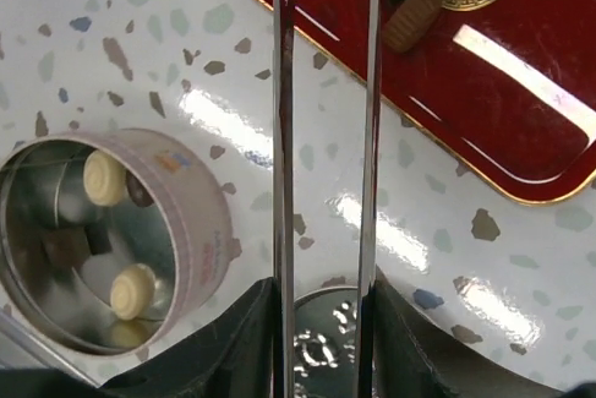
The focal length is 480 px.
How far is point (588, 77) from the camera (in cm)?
24.3
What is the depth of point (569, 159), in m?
0.254
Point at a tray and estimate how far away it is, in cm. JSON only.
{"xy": [561, 45], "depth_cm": 24.2}
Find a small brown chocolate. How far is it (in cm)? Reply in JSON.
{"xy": [417, 12], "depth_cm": 23.6}
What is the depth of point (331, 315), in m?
0.312
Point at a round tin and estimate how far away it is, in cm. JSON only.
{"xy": [61, 247], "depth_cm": 32.7}
